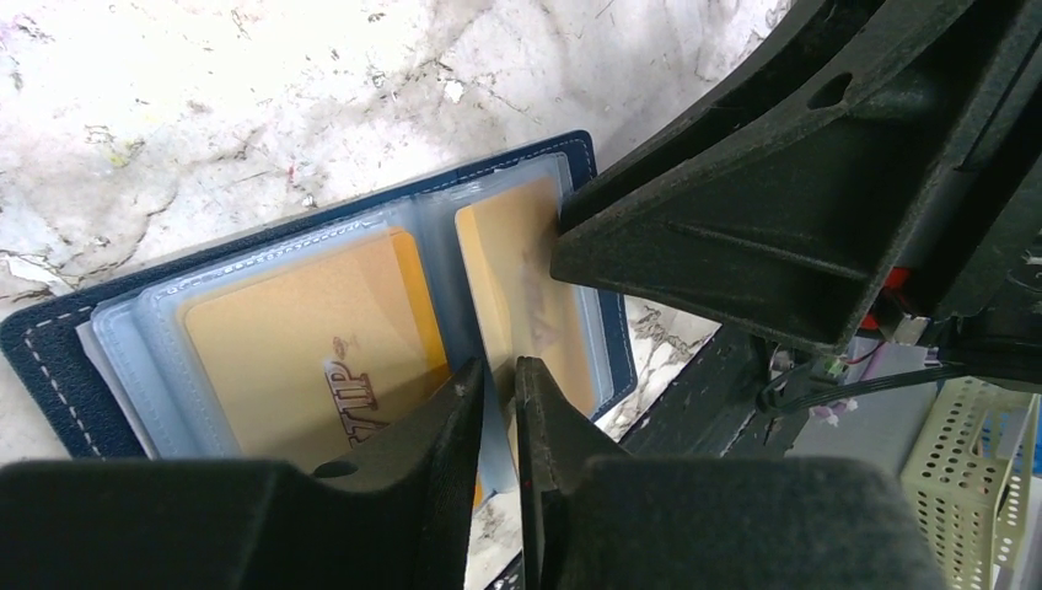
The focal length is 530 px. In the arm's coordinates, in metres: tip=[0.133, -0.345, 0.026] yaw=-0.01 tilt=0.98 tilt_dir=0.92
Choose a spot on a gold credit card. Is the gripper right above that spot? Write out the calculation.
Gold credit card: at (526, 306)
Where the gripper would land: (489, 364)
Gap right in the picture: about 0.017 m
Gap up in the picture: about 0.014 m
Picture right, in the arm's axes = (cos(yaw), sin(yaw)) = (cos(-0.01), sin(-0.01)) = (1.000, -0.010)
Picture up, in the arm's axes = (-sin(yaw), cos(yaw)) = (0.010, 1.000)
Move = gap right * picture right + gap up * picture up = 0.017 * (1.000, -0.010) + 0.014 * (0.010, 1.000) = (0.017, 0.014) m
New position = tip + move = (0.133, -0.345) + (0.017, 0.014) = (0.150, -0.331) m
Length of the move = sqrt(0.017^2 + 0.014^2) = 0.022 m
Lined up (within 0.02 m)? 0.022 >= 0.02, so no
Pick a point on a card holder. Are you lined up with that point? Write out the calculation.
Card holder: at (44, 350)
Where the gripper would land: (489, 364)
Gap right in the picture: about -0.094 m
Gap up in the picture: about 0.017 m
Picture right, in the arm's axes = (cos(yaw), sin(yaw)) = (cos(-0.01), sin(-0.01)) = (1.000, -0.010)
Picture up, in the arm's axes = (-sin(yaw), cos(yaw)) = (0.010, 1.000)
Move = gap right * picture right + gap up * picture up = -0.094 * (1.000, -0.010) + 0.017 * (0.010, 1.000) = (-0.094, 0.018) m
New position = tip + move = (0.133, -0.345) + (-0.094, 0.018) = (0.039, -0.327) m
Length of the move = sqrt((-0.094)^2 + 0.018^2) = 0.096 m
Lined up (within 0.02 m)? 0.096 >= 0.02, so no
